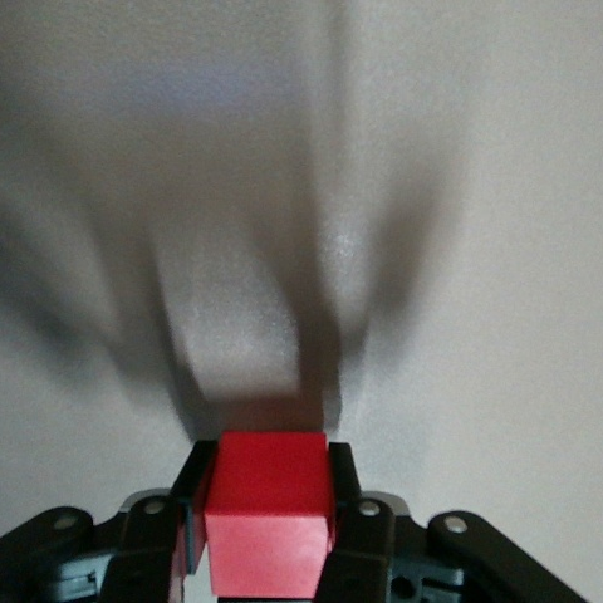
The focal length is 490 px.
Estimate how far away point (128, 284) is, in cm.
12.7
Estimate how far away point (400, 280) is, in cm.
13.0
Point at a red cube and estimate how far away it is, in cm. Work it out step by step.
Pixel: (269, 511)
Endpoints: (205, 515), (333, 515)
Span in pixels = 333 - 205 = 128 px
Real span ~ 3.2 cm
Distance from the camera = focal length * real span / span in pixels = 490 * 3.2 / 128 = 12.2 cm
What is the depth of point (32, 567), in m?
0.095
